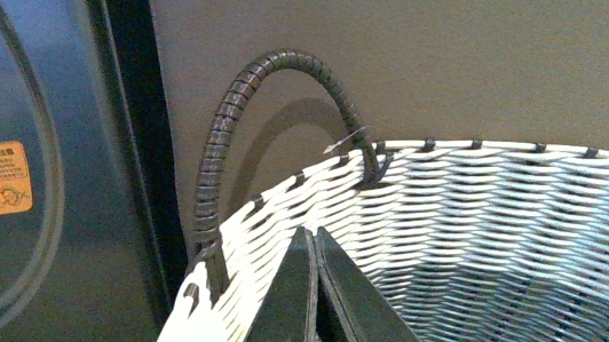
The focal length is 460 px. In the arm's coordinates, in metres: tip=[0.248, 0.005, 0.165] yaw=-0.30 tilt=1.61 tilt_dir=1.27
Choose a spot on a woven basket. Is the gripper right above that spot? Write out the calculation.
Woven basket: at (468, 222)
Where the gripper would land: (298, 238)
Error right in the picture ≈ 0.140 m
Error up in the picture ≈ 0.191 m
Picture right, in the arm's axes = (cos(yaw), sin(yaw)) = (cos(-0.30), sin(-0.30)) = (0.955, -0.296)
Picture up, in the arm's axes = (-sin(yaw), cos(yaw)) = (0.296, 0.955)
Move = error right · picture right + error up · picture up = 0.140 · (0.955, -0.296) + 0.191 · (0.296, 0.955) = (0.190, 0.141) m
New position = tip + move = (0.248, 0.005) + (0.190, 0.141) = (0.438, 0.146) m
Distance to move = √(0.190² + 0.141²) = 0.237 m
Lined up (within 0.02 m)? 0.237 ≥ 0.02, so no
